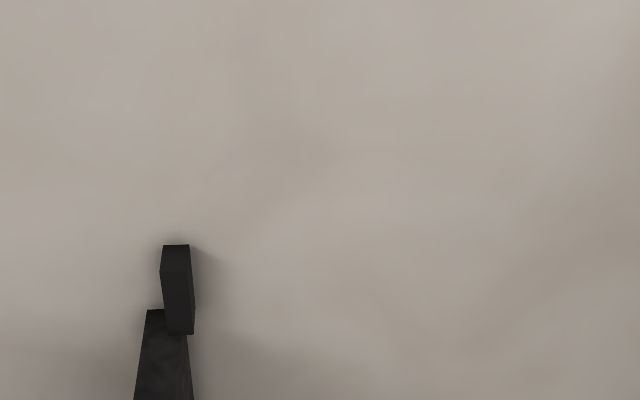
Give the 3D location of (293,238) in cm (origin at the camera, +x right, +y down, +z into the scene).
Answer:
(-4.2, 6.1, 94.1)

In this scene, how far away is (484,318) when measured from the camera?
1.113 m

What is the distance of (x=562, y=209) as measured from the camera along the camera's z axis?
0.972m

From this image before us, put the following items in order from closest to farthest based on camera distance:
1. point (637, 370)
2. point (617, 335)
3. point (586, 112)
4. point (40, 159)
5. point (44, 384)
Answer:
1. point (40, 159)
2. point (586, 112)
3. point (44, 384)
4. point (617, 335)
5. point (637, 370)

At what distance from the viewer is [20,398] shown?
1.092 m

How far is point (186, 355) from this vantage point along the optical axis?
103.1cm

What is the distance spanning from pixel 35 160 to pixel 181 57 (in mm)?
253

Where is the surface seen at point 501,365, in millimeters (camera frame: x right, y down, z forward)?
(368, 335, 1207)

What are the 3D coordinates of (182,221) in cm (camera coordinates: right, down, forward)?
(-20.7, 3.2, 89.5)

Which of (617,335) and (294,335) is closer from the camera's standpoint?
(294,335)

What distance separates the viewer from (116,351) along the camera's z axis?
3.436 ft

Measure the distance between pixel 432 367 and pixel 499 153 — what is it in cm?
50.0

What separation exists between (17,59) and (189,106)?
0.210 metres

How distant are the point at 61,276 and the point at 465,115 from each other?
661 mm

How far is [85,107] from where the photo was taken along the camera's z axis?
76.8 centimetres

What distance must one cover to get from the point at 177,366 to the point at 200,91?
1.381ft

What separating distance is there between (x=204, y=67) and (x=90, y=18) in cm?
14.2

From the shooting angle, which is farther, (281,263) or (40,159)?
(281,263)

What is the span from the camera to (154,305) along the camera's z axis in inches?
39.05

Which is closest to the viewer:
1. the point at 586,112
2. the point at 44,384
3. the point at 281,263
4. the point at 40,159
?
the point at 40,159

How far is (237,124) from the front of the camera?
80.8 centimetres

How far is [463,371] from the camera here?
120.3 centimetres

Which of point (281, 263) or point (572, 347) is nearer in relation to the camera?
point (281, 263)
